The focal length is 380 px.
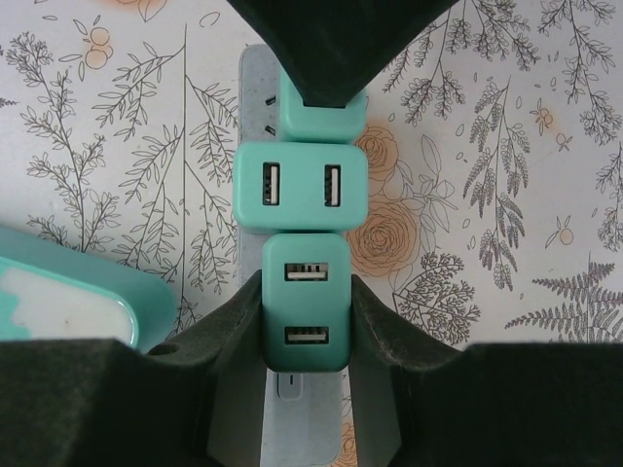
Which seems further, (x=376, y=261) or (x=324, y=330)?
(x=376, y=261)

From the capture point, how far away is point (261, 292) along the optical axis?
115 mm

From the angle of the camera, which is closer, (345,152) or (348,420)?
(348,420)

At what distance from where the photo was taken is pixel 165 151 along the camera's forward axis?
0.176 meters

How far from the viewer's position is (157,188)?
0.575 ft

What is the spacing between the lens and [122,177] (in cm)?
17.3

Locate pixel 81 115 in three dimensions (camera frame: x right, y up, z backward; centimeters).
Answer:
(-10.5, 5.3, -17.1)

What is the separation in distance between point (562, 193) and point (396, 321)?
165mm

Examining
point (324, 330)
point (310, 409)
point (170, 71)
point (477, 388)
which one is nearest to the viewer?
point (477, 388)

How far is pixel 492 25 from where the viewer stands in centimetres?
20.0

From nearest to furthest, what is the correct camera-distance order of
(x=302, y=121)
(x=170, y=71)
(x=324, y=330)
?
1. (x=324, y=330)
2. (x=302, y=121)
3. (x=170, y=71)

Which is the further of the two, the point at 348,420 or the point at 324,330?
the point at 324,330

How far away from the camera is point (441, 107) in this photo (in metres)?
0.195

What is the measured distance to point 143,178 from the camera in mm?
174

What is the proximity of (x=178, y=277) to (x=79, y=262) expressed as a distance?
0.147 ft

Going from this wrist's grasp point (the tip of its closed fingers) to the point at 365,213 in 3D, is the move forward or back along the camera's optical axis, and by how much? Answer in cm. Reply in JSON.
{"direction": "back", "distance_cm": 3.6}

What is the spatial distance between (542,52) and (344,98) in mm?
161

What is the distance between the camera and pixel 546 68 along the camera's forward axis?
0.669 feet

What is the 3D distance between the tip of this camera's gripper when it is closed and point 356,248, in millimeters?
46

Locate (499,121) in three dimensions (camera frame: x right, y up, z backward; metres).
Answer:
(0.098, 0.058, -0.200)

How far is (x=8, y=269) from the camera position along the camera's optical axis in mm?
126

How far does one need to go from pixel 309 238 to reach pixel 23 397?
0.082m

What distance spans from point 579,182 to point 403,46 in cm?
17.2

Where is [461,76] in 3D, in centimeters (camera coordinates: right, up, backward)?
(7.7, 8.1, -19.7)

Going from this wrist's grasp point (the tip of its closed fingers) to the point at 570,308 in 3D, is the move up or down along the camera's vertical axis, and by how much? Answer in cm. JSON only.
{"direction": "down", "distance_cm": 2.2}

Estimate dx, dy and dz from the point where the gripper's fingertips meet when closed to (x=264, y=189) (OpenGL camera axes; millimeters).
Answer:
(-12, 31, 40)

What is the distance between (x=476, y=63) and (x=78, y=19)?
193mm
